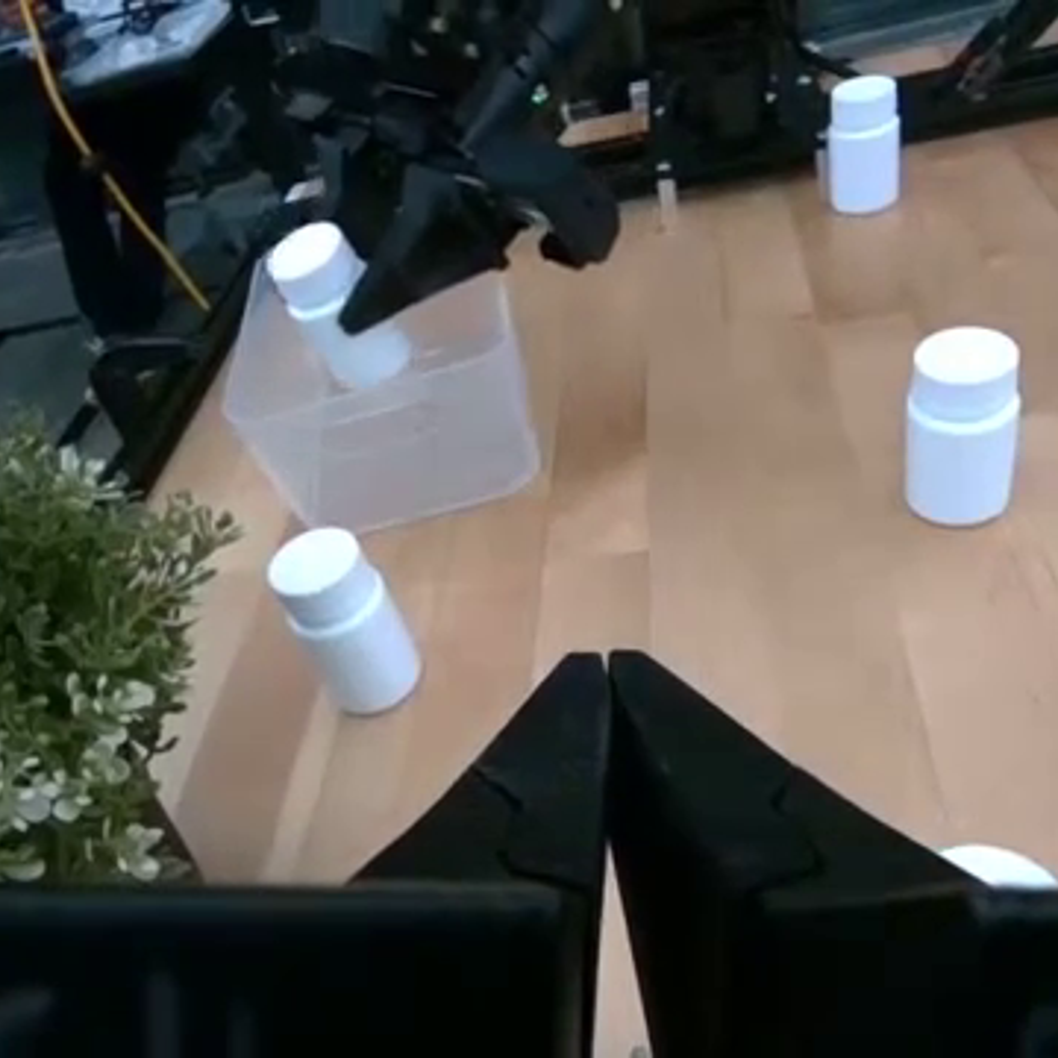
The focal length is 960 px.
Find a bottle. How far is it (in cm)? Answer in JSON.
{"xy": [962, 398], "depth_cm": 34.2}
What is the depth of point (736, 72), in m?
0.62
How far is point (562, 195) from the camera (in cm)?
38.3
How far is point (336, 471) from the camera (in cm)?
44.3
